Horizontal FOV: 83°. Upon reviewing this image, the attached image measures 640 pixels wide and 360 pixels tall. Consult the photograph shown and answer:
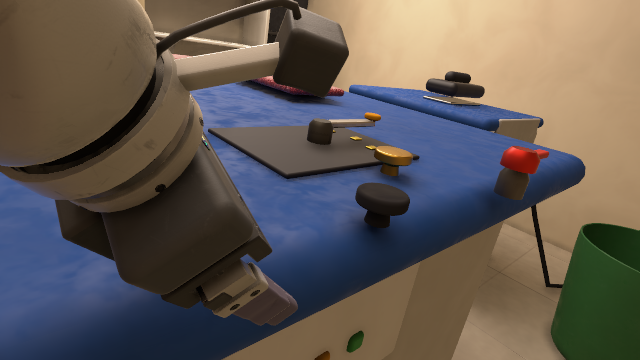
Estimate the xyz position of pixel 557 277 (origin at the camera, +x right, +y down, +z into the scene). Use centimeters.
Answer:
(144.2, 59.2, 218.2)

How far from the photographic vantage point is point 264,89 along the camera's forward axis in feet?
3.87

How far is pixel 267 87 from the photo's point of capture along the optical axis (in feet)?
4.07

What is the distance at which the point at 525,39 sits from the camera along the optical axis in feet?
8.49

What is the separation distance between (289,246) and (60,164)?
0.699 ft

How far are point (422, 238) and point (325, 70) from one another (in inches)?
12.90

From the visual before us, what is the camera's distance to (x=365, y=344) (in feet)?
2.11

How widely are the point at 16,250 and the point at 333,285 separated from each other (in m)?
0.24

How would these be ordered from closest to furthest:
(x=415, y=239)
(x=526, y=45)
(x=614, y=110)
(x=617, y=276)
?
1. (x=415, y=239)
2. (x=617, y=276)
3. (x=614, y=110)
4. (x=526, y=45)

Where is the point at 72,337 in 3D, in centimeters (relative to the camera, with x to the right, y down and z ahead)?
(-13.7, 8.7, 19.8)

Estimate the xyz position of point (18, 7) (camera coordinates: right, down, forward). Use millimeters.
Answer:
(-63, -36, 76)

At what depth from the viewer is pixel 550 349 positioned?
62.05 inches

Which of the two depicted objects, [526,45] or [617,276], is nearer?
[617,276]

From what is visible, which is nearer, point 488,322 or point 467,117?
point 467,117

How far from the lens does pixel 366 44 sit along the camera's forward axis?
3.64 meters

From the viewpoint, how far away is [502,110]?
200.9cm

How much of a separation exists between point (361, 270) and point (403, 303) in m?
0.39

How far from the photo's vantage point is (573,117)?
2.43 metres

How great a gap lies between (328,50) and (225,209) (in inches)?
2.72

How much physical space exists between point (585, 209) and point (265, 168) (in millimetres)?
2734

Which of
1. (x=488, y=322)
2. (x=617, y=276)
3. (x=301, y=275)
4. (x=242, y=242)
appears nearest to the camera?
(x=242, y=242)

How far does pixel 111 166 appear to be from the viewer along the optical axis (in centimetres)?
11.3

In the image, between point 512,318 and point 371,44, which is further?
point 371,44
